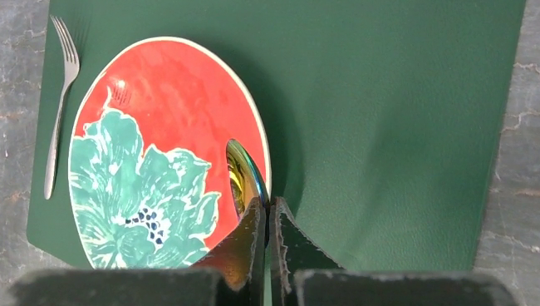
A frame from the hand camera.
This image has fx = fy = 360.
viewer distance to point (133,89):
0.312 m
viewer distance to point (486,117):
0.197 m
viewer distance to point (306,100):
0.250 m
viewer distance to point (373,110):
0.228 m
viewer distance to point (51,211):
0.396 m
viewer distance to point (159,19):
0.322 m
